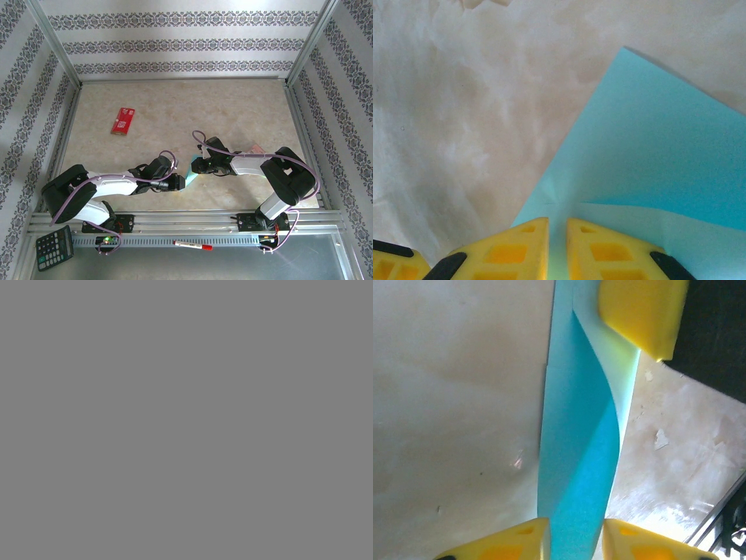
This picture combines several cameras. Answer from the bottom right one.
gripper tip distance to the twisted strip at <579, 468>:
23 mm
